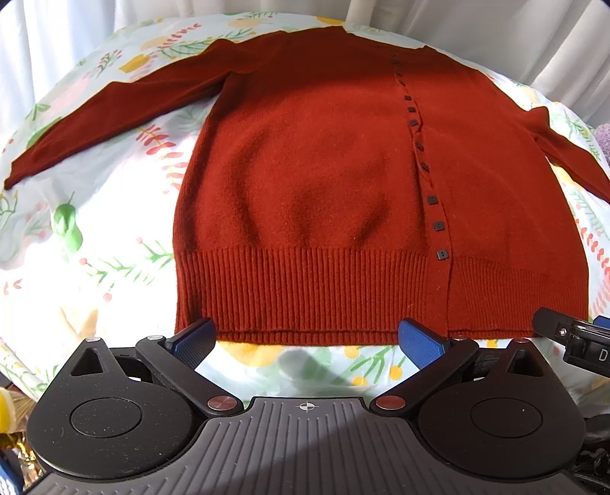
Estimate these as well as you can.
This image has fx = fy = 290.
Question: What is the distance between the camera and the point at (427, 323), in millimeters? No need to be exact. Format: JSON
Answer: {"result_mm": 210}

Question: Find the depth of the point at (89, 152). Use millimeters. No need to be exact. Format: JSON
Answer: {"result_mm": 268}

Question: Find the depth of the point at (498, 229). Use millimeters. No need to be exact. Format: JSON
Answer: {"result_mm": 249}

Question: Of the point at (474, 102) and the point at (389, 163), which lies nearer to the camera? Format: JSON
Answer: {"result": "point at (389, 163)"}

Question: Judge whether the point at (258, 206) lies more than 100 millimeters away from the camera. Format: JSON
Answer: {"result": true}

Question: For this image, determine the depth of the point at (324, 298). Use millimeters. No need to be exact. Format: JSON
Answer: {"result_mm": 215}

